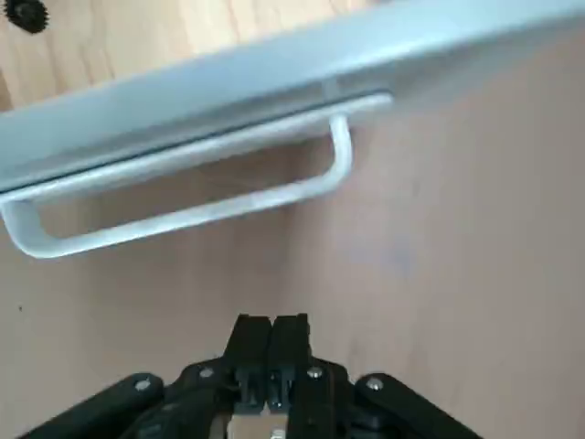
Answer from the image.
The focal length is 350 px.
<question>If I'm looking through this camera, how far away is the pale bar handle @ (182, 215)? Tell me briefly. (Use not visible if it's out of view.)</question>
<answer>In camera coordinates, the pale bar handle @ (182, 215) has a depth of 6.3 in.</answer>
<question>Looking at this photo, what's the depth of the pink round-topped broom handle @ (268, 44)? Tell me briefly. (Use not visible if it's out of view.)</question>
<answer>not visible</answer>
